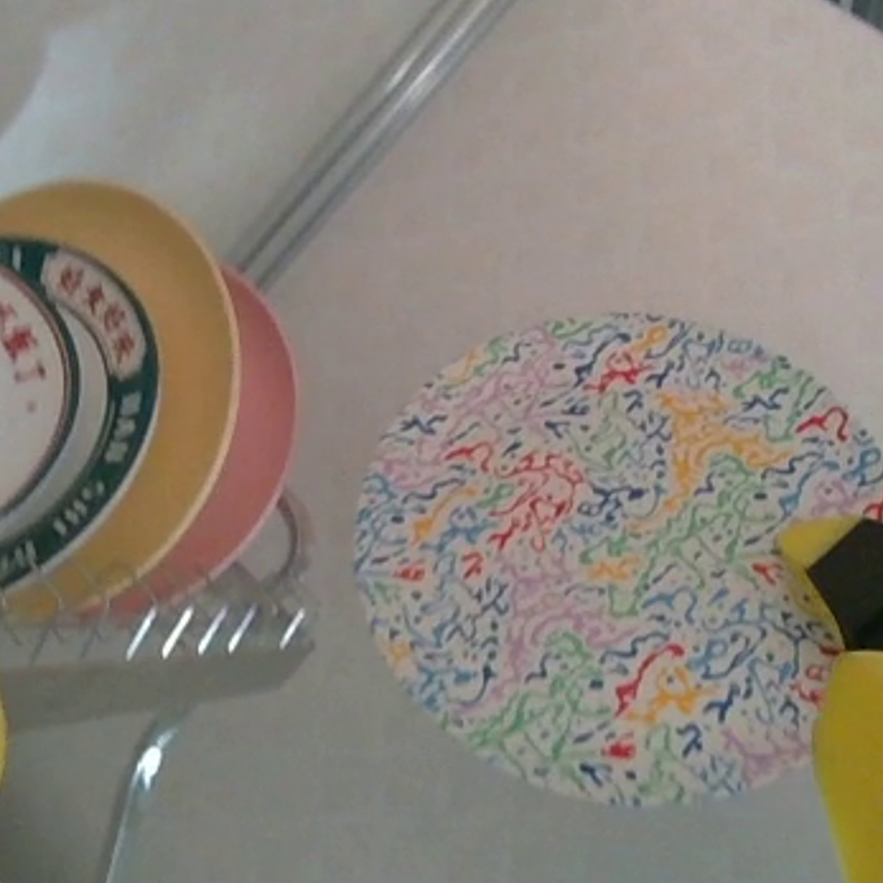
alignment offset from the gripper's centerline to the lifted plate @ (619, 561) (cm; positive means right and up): [9.5, -22.0]
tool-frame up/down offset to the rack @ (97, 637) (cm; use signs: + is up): -21.7
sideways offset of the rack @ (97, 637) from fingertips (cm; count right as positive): -12.9
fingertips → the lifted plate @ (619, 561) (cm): 37.7
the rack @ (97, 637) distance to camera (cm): 40.9
